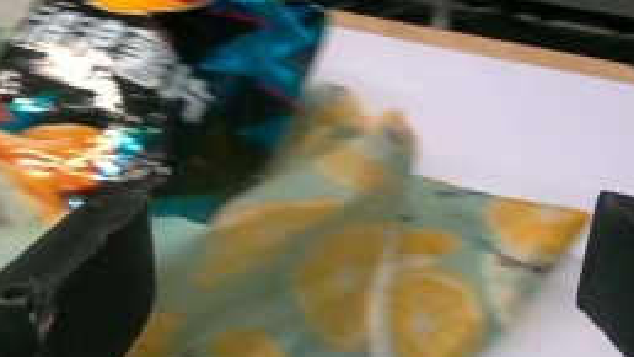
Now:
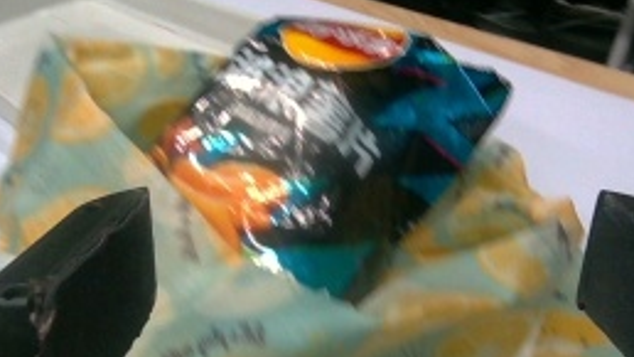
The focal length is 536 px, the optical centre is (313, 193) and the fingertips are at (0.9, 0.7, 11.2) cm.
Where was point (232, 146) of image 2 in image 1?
[41, 109]
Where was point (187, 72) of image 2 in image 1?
out of view
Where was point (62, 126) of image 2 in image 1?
out of view
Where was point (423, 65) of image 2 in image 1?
[242, 4]
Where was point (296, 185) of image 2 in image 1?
[121, 138]
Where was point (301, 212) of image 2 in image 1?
[131, 165]
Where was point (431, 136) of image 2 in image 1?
[261, 79]
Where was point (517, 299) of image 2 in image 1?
[358, 197]
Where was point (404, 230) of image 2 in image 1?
[249, 182]
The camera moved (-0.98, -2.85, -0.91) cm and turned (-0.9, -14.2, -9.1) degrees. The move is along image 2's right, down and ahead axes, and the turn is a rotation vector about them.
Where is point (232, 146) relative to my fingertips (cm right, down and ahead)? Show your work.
Same point in image 1: (41, 109)
Lens distortion: small
With the camera's turn undone = (41, 109) rotated by (0.9, 14.2, 9.1) degrees = (207, 79)
Shift in y = 79 - 146 = -67 px
Pixels from centre = 79 - 193 = -114 px
Depth = (focal length * move down - pixels from centre * move ahead) / shift = (536 * (-2.85) - (-114) * (-0.91)) / (-67) = (-1527.6 - 103.74) / (-67) = -1631.34 / (-67) = 24.3 cm
Right of the camera = (x - centre x) * depth / focal length = (232 - 313) * 24.3 / 536 = -3.7 cm
Down from the camera = (y - centre y) * depth / focal length = (146 - 193) * 24.3 / 536 = -2.1 cm
Offset = (right, down, depth) - fingertips = (-3.7, -2.1, 24.3) - (0.9, 0.7, 11.2) = (-4.6, -2.8, 13.1) cm
Is that point where the fingertips would close? no
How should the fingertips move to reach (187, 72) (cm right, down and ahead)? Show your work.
Same point in image 1: out of view, so can't triangulate
Depth ≈ 30.9 cm
Right of the camera = (x - centre x) * depth / focal length = (187 - 313) * 30.9 / 536 = -7.3 cm
Down from the camera = (y - centre y) * depth / focal length = (72 - 193) * 30.9 / 536 = -7.0 cm
Offset = (right, down, depth) - fingertips = (-7.3, -7.0, 30.9) - (0.9, 0.7, 11.2) = (-8.2, -7.7, 19.7) cm
Is that point where the fingertips would close? no
